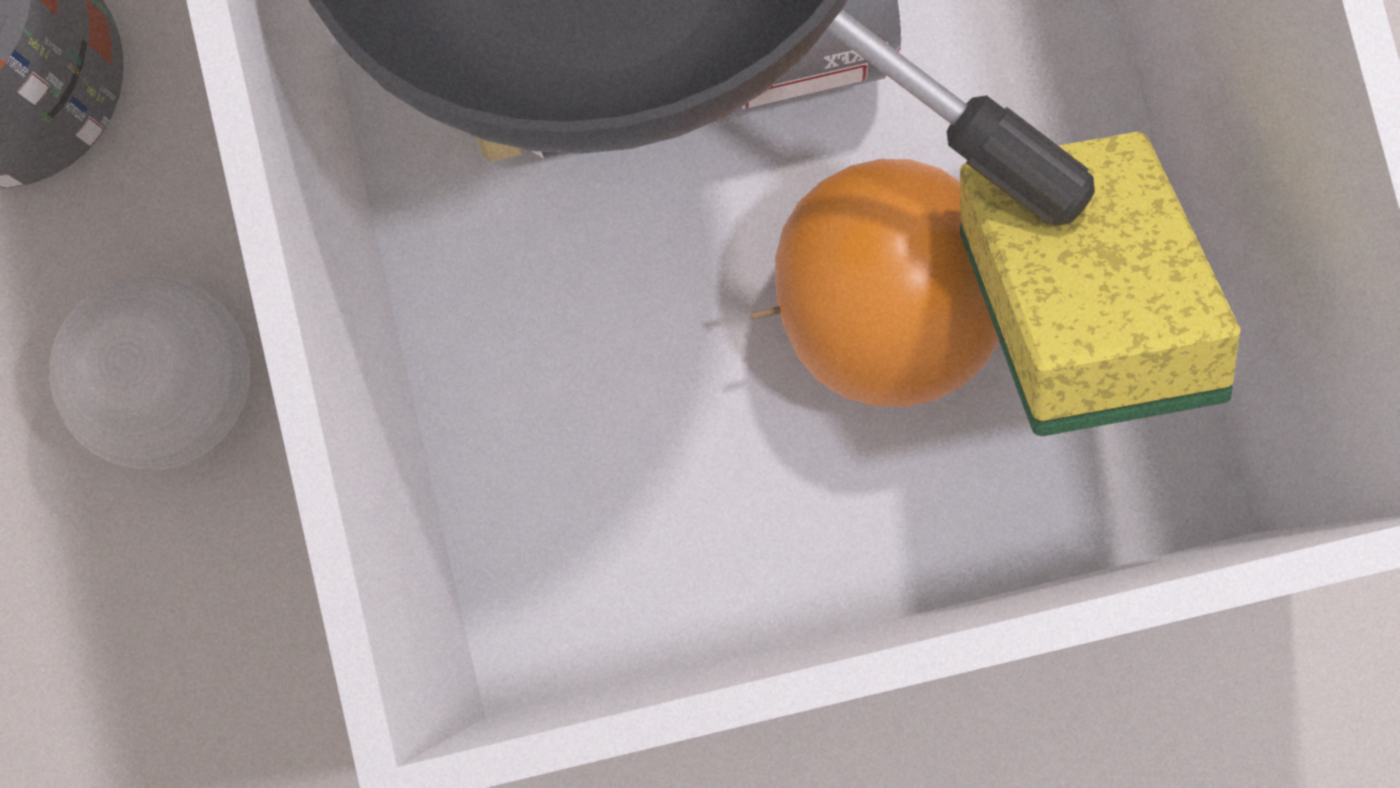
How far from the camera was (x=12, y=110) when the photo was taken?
686 mm

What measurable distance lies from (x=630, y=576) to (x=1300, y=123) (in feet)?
0.93

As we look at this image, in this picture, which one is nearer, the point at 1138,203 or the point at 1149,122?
the point at 1138,203

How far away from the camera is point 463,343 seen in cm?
75.7

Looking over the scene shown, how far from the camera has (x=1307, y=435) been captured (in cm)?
66.4

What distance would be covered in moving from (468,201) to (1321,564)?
35.0cm

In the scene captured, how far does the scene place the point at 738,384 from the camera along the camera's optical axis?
2.477ft

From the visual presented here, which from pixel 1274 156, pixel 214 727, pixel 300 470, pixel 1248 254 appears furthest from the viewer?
pixel 214 727

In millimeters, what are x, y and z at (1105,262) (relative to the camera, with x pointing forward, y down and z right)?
(624, -39, 119)

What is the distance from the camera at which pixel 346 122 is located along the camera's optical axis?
75.1cm

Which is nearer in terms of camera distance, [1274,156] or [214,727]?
[1274,156]

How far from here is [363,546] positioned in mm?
559

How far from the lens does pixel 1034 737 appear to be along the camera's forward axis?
746mm

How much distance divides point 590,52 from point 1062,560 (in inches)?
10.45

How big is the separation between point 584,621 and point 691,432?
0.08 m

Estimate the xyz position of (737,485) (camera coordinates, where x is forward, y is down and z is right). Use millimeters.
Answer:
(752, 32, 13)

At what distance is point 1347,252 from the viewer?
588 millimetres
